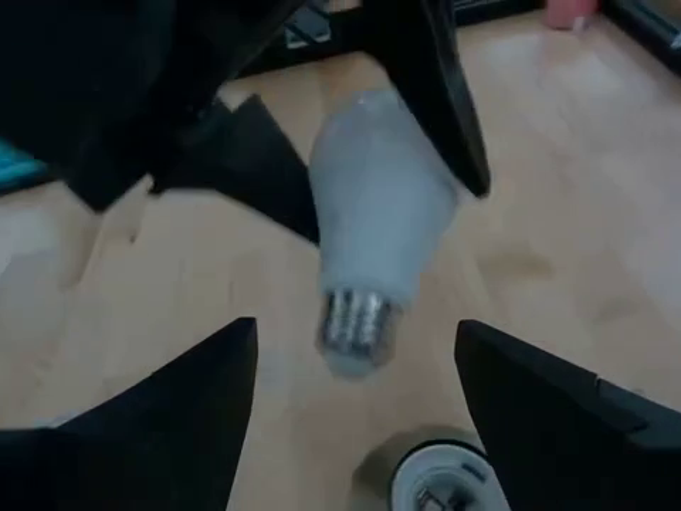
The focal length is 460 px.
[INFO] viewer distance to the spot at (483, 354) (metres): 0.093
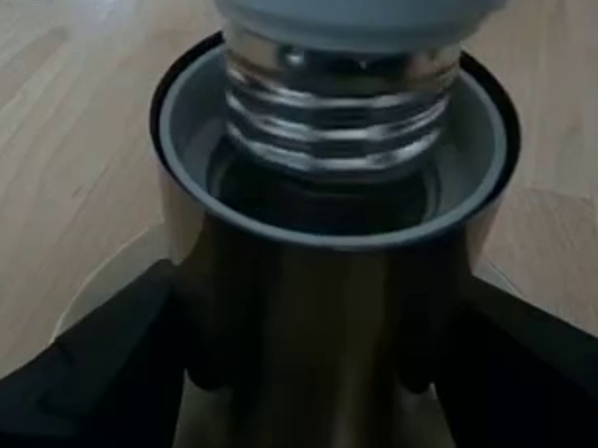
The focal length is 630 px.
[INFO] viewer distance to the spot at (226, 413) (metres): 0.096
